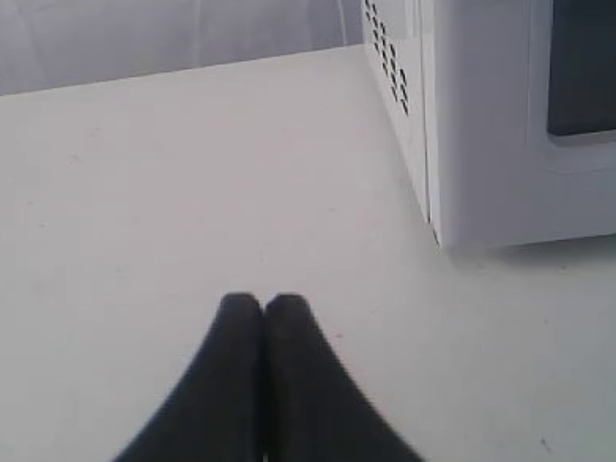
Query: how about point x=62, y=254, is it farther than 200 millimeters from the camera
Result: yes
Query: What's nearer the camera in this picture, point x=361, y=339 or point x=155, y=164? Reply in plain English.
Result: Going with point x=361, y=339.
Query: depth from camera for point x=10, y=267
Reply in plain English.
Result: About 441 millimeters from the camera.
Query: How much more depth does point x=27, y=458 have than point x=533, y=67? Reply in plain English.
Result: The gap is 52 millimeters.
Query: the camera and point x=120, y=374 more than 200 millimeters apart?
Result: yes
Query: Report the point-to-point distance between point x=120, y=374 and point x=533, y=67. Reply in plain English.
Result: Close to 235 millimeters.
